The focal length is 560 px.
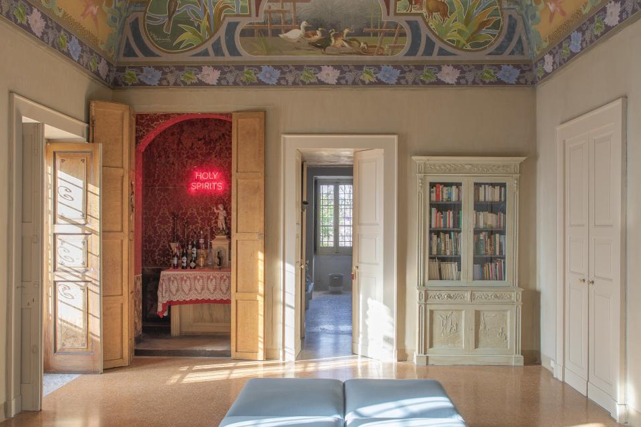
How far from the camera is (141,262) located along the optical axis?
26.4 feet

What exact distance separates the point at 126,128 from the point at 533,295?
17.8 ft

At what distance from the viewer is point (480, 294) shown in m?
6.83

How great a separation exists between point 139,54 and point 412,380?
5.13 metres

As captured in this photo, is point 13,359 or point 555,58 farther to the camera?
point 555,58

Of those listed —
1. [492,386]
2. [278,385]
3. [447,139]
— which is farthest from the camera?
[447,139]

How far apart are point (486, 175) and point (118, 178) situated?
4.48 meters

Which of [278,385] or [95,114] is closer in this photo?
[278,385]

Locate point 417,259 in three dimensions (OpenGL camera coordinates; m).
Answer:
(1.22, -0.58, -6.96)

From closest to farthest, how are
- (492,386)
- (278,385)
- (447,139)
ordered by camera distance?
(278,385), (492,386), (447,139)

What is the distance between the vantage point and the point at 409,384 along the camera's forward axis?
441cm

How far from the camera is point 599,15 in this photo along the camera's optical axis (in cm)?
518

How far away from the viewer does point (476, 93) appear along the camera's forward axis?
705 cm

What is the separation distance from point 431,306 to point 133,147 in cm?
421

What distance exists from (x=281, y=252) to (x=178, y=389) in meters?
2.08

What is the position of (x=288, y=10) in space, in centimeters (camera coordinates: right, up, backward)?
(-38, 243, -665)

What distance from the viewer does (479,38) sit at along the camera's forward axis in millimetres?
6841

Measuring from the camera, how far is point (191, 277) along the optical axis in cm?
785

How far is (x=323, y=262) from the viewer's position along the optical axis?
14165 millimetres

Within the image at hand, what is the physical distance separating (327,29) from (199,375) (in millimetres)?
4367

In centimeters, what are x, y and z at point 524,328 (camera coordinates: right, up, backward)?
(258, -145, -701)

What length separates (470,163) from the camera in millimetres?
6883
